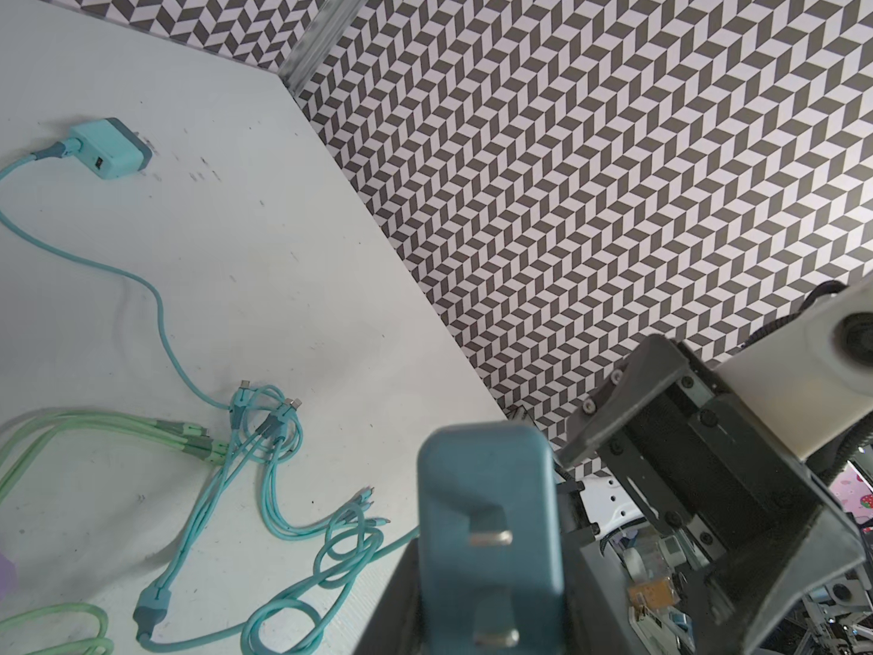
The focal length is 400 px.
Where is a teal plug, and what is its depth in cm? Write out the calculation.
Pixel: (113, 152)
Opposite edges: (89, 168), (126, 127)
Size in pixels = √((126 − 89)² + (168 − 127)²) = 55 px
Actual size ≈ 4.9 cm
Distance = focal length × actual size ÷ size in pixels = 400 × 4.9 ÷ 55 = 35.6 cm
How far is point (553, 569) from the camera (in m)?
0.074
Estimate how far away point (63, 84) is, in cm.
38.5
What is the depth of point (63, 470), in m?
0.262
